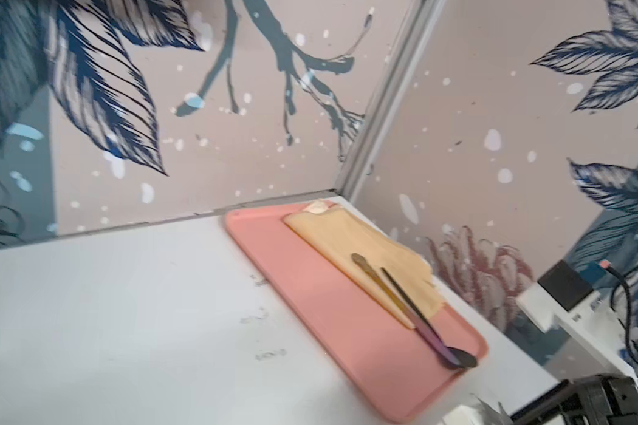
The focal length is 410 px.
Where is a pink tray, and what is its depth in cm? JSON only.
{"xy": [383, 355], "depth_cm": 53.1}
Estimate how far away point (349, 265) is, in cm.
64.9
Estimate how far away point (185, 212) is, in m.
0.635
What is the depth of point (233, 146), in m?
0.634
